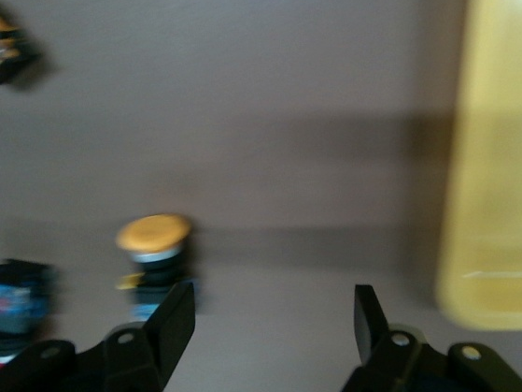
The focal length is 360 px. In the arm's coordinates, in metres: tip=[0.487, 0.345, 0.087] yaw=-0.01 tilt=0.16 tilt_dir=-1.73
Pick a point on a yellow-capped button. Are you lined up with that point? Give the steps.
Yellow-capped button: pixel (154, 247)
Where the gripper would land: (287, 217)
Gap right in the picture ≈ -0.083 m
Gap up in the picture ≈ -0.007 m
Picture right, in the arm's axes = (cos(yaw), sin(yaw)) = (cos(-0.01), sin(-0.01)) = (1.000, -0.010)
Picture up, in the arm's axes = (-sin(yaw), cos(yaw)) = (0.010, 1.000)
Move = gap right × picture right + gap up × picture up = -0.083 × (1.000, -0.010) + (-0.007) × (0.010, 1.000) = (-0.083, -0.006) m
Target = tip + move = (0.487, 0.345) + (-0.083, -0.006) = (0.404, 0.339) m
Distance to move = √((-0.083)² + (-0.006)²) = 0.083 m
Lined up (within 0.02 m)? 0.083 ≥ 0.02, so no
